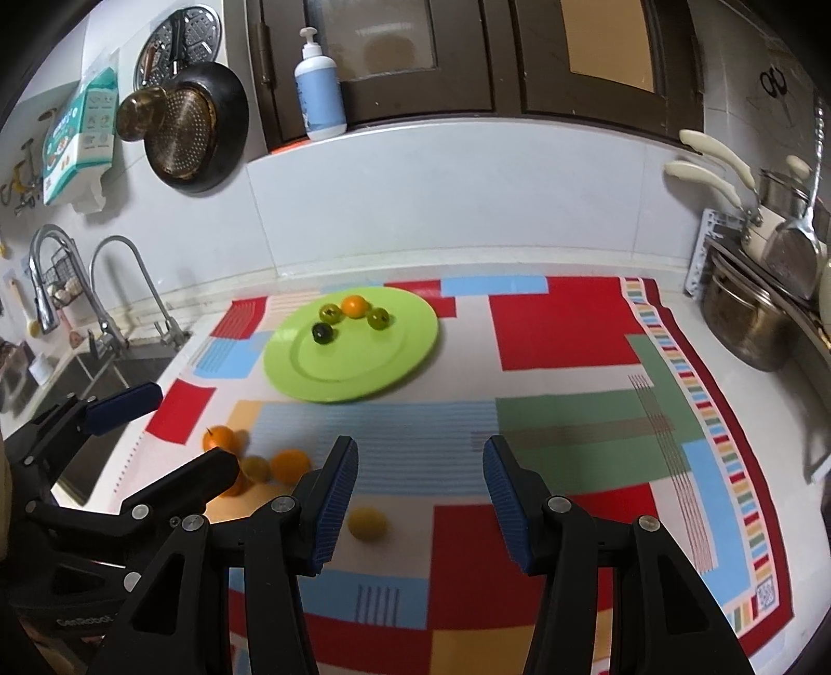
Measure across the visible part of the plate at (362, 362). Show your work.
True size ≈ 21.7 cm
Edge pixels: (267, 375), (434, 312)
Apparent size = √((434 − 267)² + (375 − 312)²) = 178 px
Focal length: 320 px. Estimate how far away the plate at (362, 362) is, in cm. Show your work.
Depth = focal length × true size ÷ apparent size = 320 × 21.7 ÷ 178 = 39.0 cm
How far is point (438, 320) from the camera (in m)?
0.414
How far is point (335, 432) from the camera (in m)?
0.295
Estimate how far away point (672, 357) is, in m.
0.313
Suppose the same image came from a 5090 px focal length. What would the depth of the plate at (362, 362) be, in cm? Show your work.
Depth = focal length × true size ÷ apparent size = 5090 × 21.7 ÷ 178 = 620.5 cm
